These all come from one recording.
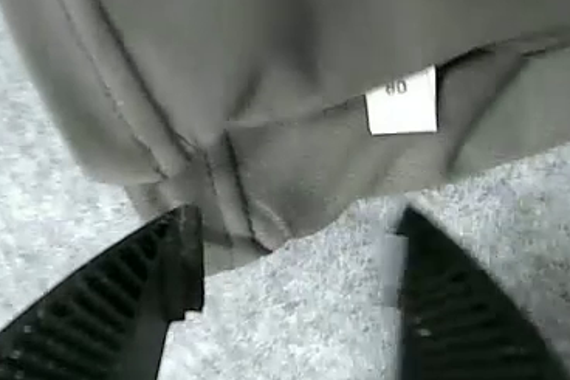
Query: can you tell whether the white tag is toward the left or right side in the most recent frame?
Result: Right.
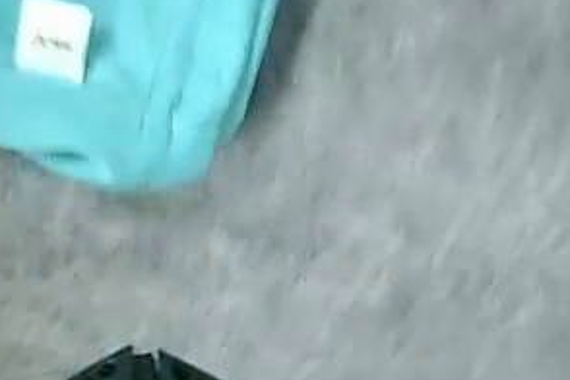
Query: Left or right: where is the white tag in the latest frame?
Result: Left.
